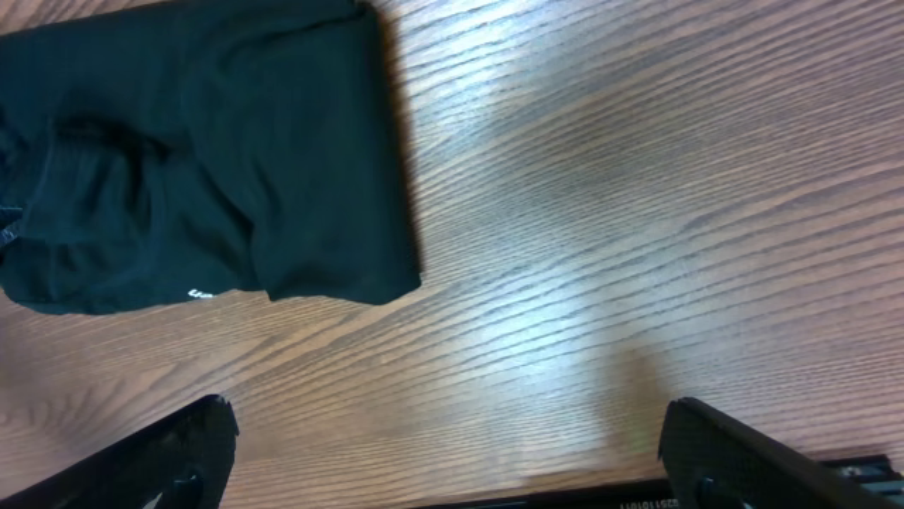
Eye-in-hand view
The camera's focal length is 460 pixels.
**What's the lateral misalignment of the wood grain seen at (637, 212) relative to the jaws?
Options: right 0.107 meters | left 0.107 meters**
right 0.107 meters

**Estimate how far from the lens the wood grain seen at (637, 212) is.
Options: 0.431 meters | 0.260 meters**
0.260 meters

